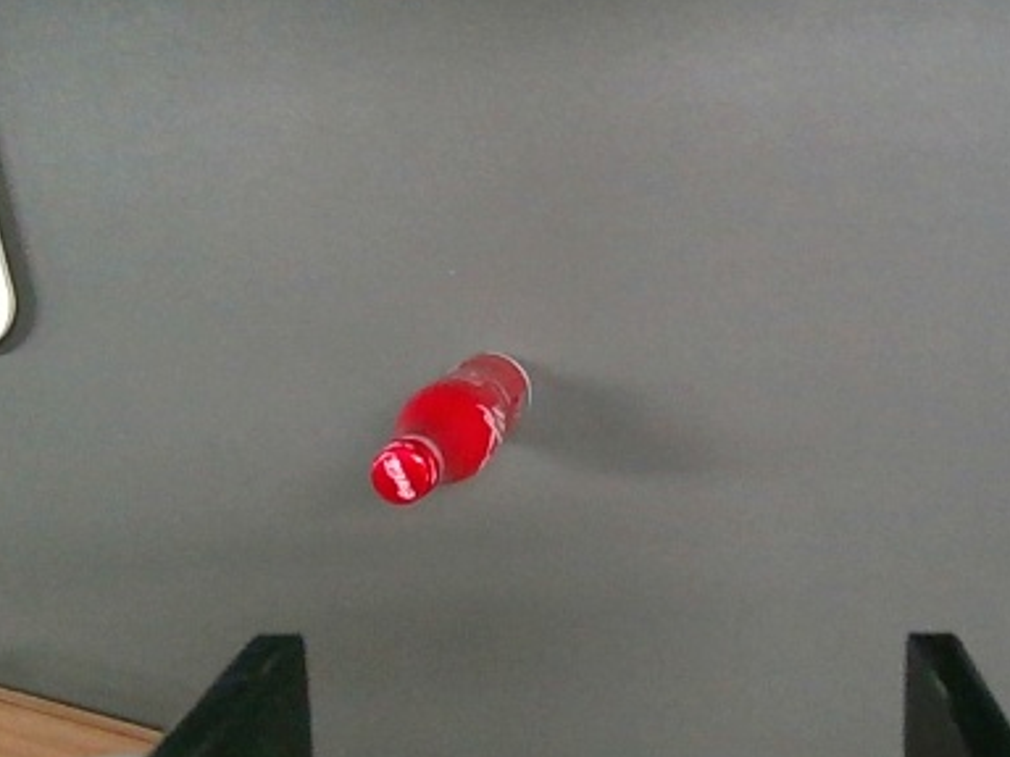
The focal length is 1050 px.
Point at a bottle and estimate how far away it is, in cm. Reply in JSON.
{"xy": [445, 427], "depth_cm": 49.7}
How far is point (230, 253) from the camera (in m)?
0.62
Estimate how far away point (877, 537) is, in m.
0.63
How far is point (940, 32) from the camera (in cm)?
58.4
